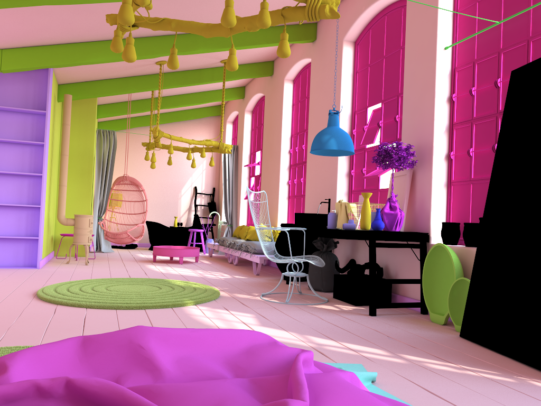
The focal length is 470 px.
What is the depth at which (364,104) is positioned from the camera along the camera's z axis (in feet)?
21.4

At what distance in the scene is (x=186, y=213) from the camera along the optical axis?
13117 mm

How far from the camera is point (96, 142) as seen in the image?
34.8 feet

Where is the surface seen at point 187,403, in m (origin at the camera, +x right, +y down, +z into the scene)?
(-0.20, 0.47, 1.13)

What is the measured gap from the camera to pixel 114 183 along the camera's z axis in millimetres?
9101

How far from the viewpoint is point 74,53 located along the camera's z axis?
20.9 ft

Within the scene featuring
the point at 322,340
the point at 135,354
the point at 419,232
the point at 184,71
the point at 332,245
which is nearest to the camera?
the point at 135,354

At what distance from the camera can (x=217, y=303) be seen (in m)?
4.77

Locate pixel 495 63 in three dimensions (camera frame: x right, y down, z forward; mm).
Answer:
(2087, -1343, 4350)

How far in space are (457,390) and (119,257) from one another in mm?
8059

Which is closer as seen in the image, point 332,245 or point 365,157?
point 332,245

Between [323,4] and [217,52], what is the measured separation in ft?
17.4

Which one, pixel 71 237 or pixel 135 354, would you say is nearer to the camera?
pixel 135 354

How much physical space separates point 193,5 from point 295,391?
5752 mm

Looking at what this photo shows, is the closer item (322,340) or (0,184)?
(322,340)

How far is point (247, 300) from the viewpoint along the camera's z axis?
16.5 ft

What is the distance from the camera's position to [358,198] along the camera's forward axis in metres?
6.54

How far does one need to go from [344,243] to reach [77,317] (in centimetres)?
367

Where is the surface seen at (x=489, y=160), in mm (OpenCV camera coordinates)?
(2034, -440, 4352)

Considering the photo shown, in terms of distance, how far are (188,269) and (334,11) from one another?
212 inches

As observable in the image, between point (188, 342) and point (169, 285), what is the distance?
406 cm

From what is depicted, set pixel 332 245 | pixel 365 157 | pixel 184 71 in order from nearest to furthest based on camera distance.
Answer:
pixel 332 245 < pixel 365 157 < pixel 184 71

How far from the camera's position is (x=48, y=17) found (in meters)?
5.45
